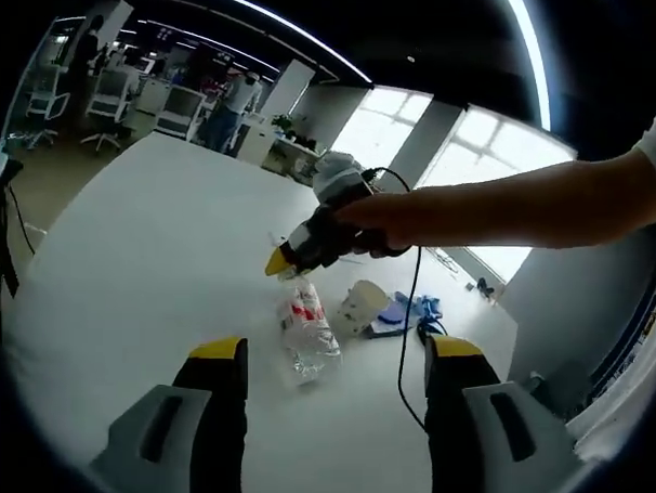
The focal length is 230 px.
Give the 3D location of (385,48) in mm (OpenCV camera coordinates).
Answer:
(922, -3257, 2602)

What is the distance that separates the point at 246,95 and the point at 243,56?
3.701 m

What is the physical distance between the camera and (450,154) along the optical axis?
2579 mm

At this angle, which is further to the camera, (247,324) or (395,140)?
(395,140)

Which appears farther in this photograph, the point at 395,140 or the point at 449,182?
the point at 395,140

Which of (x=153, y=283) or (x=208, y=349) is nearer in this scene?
(x=208, y=349)

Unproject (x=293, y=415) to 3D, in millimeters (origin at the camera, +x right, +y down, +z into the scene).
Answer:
(-38, 179, 192)

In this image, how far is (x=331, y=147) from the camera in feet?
15.136

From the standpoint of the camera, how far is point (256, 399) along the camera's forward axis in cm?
18.8

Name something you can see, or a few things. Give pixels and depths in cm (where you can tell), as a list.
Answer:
- white paper cup (363, 305): 33.2 cm
- blue-and-white packet (401, 312)

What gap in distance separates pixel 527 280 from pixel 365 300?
2.312m

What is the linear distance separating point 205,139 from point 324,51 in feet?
11.395

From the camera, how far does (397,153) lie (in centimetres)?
320.0

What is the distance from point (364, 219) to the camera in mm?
253

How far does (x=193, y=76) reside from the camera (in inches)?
74.20

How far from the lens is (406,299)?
21.65 inches

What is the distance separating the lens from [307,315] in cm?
26.6

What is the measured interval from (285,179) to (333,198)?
78.9 centimetres
